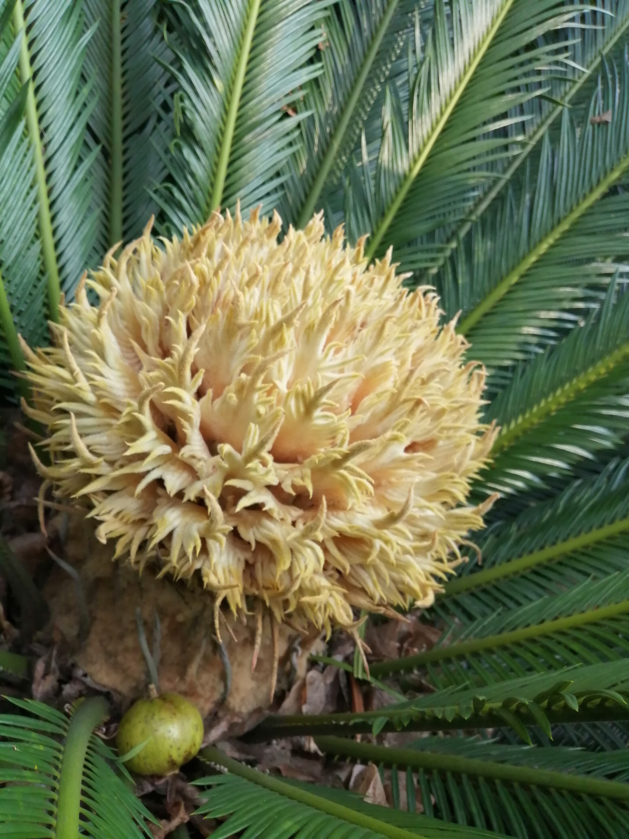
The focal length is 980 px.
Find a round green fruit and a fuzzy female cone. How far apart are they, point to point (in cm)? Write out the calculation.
Round green fruit: at (160, 734), depth: about 70.3 cm
Fuzzy female cone: at (266, 420), depth: about 66.9 cm
Offset across the image: about 23.8 cm
Depth offset = 70.3 - 66.9 = 3.4 cm
Total distance = sqrt(offset across the image^2 + depth offset^2) = sqrt(23.8^2 + 3.4^2) = 24.0 cm
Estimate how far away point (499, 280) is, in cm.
101.8
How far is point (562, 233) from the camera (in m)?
0.995
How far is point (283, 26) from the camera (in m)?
0.909
